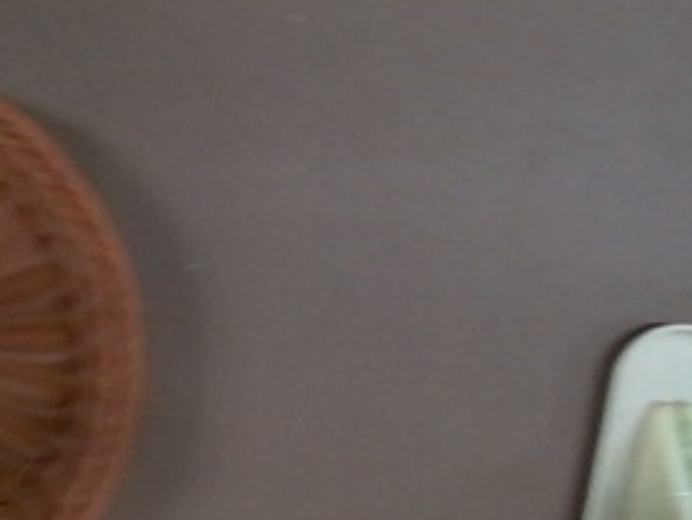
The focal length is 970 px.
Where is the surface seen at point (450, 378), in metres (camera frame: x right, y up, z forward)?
(0.055, -0.064, 0.534)

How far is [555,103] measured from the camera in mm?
532

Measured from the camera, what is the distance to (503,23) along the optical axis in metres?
0.527

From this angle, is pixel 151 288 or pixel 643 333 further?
pixel 643 333

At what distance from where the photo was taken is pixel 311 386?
1.723ft

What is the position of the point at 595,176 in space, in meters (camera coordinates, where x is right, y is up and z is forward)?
(0.129, 0.044, 0.537)

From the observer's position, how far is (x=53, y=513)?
1.530 feet

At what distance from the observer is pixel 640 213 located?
541mm

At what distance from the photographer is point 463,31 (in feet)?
1.720

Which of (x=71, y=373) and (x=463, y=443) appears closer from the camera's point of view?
(x=71, y=373)

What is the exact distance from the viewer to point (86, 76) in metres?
0.501

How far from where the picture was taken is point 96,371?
0.471 meters

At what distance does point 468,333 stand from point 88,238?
0.210 meters

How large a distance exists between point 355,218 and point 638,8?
18.3 centimetres

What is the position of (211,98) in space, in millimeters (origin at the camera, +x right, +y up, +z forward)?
(-72, 85, 510)

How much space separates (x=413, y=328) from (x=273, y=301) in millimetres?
76

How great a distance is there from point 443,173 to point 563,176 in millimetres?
63

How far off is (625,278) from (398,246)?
0.400 feet

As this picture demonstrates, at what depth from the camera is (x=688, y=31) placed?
53.8cm

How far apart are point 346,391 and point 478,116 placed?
0.531ft
